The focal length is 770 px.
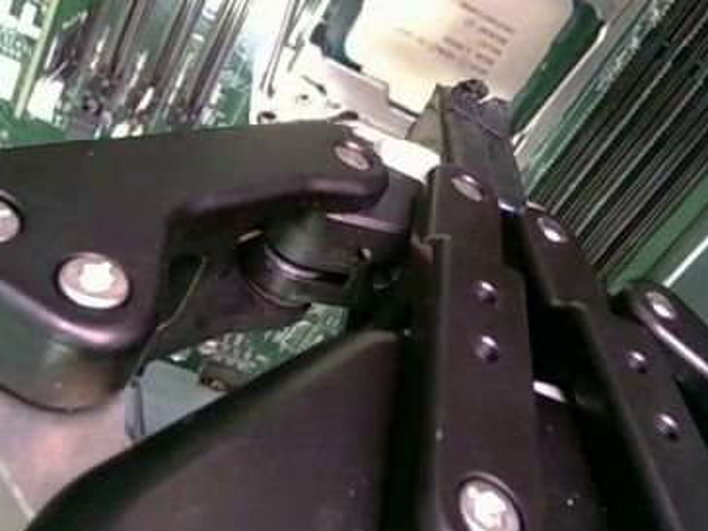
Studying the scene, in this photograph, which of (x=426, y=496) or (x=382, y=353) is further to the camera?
(x=382, y=353)

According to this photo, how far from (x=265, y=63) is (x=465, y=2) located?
5.1cm

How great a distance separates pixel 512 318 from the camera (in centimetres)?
9.1

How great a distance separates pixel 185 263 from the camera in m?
0.101

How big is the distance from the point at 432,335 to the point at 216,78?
0.127 metres

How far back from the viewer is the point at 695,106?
0.187m

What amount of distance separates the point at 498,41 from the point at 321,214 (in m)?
0.090

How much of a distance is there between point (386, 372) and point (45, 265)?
36 millimetres

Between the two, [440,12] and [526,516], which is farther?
[440,12]

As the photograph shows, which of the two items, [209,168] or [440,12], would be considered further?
[440,12]

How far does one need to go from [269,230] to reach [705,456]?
0.062 metres

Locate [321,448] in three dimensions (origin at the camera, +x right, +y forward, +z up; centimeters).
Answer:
(-0.3, 7.3, -1.7)

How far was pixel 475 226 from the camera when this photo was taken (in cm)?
11.1

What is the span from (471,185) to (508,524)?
2.64 inches

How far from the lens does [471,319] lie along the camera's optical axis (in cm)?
8.7

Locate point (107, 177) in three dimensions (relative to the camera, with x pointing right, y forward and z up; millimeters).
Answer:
(-27, 85, 10)

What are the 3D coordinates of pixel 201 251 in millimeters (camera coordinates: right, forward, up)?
(-19, 97, 2)

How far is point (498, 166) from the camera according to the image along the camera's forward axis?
13.8 centimetres

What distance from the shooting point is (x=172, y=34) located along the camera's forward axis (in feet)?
0.595

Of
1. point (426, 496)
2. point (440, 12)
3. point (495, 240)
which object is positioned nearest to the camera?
point (426, 496)

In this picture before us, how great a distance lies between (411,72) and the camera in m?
0.180

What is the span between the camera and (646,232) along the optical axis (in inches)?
8.41

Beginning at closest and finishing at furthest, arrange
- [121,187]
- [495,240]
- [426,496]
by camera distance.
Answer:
[426,496] < [121,187] < [495,240]
